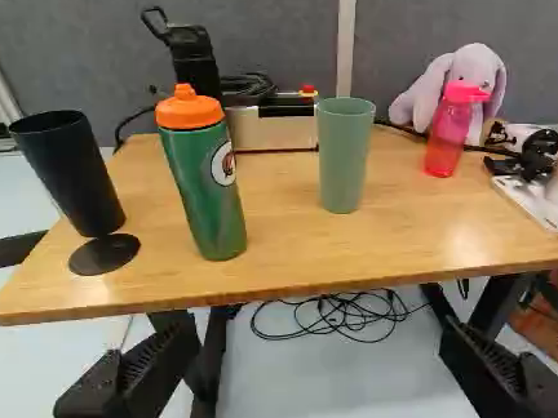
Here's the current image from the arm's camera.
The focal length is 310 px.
Prompt: Estimate how far the spot at [295, 114] lies from the spot at [446, 298] in the physical scene. (in metres) Use a full sentence.
Response: Between the spot at [446, 298] and the spot at [295, 114], the distance is 0.947 m.

Prompt: From the spot at [158, 156], how far is the spot at [419, 186]? (in metres) Use a full sentence.
Response: The segment joining the spot at [158, 156] and the spot at [419, 186] has a length of 0.591 m.

Prompt: what depth is the spot at [158, 156] at
(in metres) Use a full sentence.
Response: Judging by eye, the spot at [158, 156] is 0.781 m from the camera.

Prompt: Tell me how far into the scene the spot at [393, 348] sits, measured from the camera. (in metres) Use a full sentence.
Response: The spot at [393, 348] lies at roughly 0.996 m from the camera.

